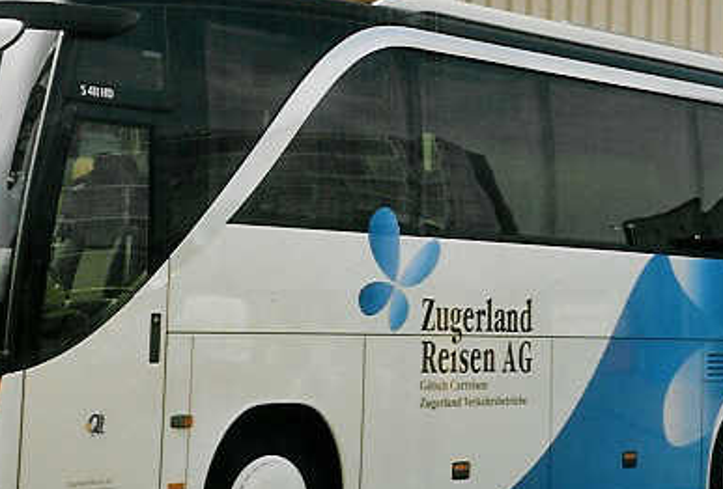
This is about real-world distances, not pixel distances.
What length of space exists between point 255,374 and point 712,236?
5.03 m

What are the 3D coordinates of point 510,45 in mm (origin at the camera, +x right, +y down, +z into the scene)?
(982, -1307, 11884)

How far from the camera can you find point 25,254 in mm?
8506

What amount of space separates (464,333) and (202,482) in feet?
8.04

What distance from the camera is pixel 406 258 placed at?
35.3 ft

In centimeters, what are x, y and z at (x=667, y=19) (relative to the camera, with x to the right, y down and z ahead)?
(315, -231, 1857)

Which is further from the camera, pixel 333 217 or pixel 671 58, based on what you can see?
pixel 671 58

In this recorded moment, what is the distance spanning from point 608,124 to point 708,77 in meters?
1.64

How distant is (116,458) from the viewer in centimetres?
895

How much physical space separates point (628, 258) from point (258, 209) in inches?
149

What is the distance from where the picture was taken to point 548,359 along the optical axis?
39.2ft

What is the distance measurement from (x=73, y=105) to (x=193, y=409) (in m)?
1.71

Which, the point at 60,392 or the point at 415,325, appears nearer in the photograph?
the point at 60,392

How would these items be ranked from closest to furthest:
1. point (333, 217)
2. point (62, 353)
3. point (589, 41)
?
point (62, 353) < point (333, 217) < point (589, 41)

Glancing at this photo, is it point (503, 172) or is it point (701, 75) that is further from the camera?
point (701, 75)

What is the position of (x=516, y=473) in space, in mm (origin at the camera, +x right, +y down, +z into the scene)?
(998, 1471, 11764)

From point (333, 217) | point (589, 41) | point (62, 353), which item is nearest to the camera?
point (62, 353)

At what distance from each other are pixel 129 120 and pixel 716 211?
5920 mm

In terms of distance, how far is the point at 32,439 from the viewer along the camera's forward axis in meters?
8.51

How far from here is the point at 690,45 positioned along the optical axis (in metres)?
18.7

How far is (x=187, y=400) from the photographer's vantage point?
9.35 meters

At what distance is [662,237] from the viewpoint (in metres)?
13.1

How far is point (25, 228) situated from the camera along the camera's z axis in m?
8.53
